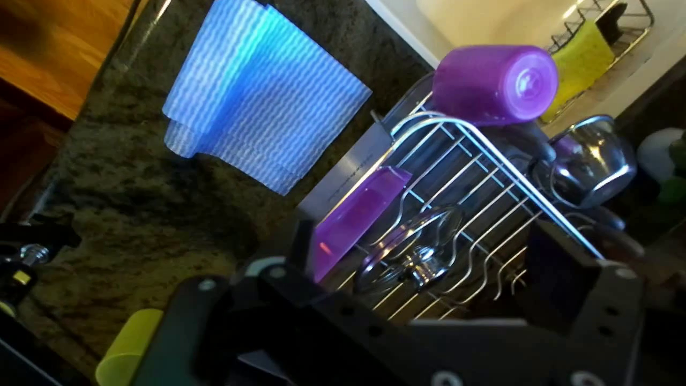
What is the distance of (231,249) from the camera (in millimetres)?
499

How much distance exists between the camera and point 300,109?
41.8 cm

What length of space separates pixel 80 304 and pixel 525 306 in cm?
56.3

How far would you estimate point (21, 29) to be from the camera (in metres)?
1.132

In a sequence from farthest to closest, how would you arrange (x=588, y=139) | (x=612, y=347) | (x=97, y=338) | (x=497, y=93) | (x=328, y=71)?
(x=97, y=338) > (x=328, y=71) > (x=588, y=139) > (x=497, y=93) > (x=612, y=347)

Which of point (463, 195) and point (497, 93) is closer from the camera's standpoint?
point (497, 93)

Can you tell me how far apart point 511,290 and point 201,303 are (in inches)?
19.59

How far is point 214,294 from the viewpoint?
10.3 centimetres

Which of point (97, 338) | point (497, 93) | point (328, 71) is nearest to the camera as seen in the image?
point (497, 93)

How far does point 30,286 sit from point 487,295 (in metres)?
0.482

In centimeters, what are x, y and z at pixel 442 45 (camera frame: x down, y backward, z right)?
(-23.5, -62.0, 15.2)

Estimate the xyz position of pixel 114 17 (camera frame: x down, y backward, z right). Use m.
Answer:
(-0.518, -1.154, -0.678)

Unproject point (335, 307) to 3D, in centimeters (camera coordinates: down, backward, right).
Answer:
(2.7, -9.2, -0.3)

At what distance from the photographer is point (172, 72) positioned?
390mm

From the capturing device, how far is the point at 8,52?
1.152 metres

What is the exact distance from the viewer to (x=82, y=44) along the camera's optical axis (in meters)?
1.176

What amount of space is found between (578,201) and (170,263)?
46.5 cm

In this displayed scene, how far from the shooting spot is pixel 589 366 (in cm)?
7.2

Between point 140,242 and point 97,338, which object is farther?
point 97,338

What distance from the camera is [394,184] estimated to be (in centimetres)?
28.1

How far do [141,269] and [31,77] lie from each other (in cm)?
108.1

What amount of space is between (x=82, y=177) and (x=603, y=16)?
66.4 cm

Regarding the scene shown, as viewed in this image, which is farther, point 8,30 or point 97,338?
point 8,30
